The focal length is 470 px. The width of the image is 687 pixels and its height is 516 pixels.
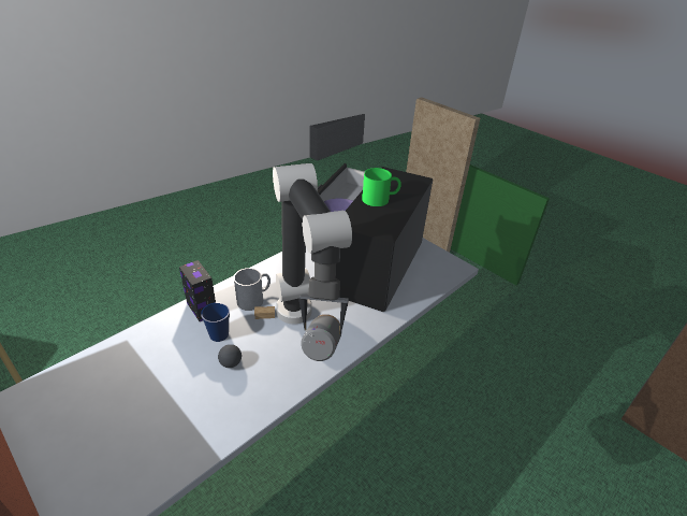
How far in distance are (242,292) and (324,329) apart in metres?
0.48

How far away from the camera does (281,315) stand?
1.50m

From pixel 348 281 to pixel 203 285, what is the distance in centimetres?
45.8

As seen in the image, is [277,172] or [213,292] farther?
[213,292]

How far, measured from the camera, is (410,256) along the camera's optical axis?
68.38 inches

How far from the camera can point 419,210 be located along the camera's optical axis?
5.351 ft

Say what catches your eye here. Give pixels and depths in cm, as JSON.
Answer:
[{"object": "mug", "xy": [378, 189], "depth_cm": 151.7}, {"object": "ball", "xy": [230, 356], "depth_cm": 132.5}, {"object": "cup", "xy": [216, 314], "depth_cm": 145.3}]

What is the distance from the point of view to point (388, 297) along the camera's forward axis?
1548 millimetres

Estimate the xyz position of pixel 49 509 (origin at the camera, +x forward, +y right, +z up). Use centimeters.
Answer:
(104.1, -64.6, -55.1)

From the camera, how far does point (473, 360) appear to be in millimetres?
2605

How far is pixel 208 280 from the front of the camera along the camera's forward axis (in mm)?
1432

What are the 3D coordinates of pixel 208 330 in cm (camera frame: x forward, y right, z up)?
(140.9, -40.1, -21.6)

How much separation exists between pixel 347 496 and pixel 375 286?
3.371 feet

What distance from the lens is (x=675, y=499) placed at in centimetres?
204.5

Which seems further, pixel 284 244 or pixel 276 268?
pixel 276 268

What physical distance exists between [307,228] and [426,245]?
900mm

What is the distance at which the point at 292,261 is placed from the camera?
136.2 cm
